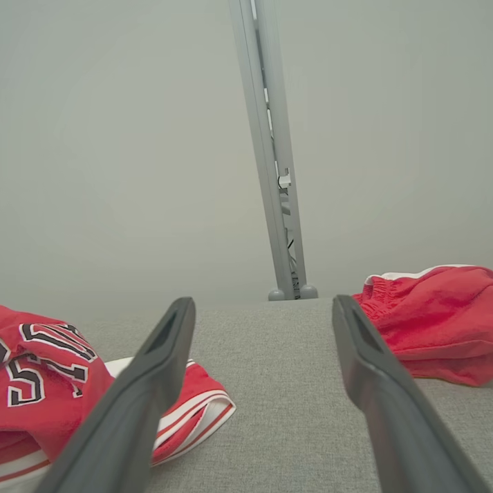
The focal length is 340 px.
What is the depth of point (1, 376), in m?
0.223
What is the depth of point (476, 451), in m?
0.214
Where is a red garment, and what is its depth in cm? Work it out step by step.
Location: (444, 312)
Edge pixels: (437, 267), (452, 381)
Apparent span = √((452 − 437)² + (381 − 267)²) = 115 px
Physical span ≈ 10.2 cm
Distance from the camera = focal length × physical span ÷ apparent span = 340 × 10.2 ÷ 115 = 30.2 cm
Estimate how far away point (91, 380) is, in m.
0.215
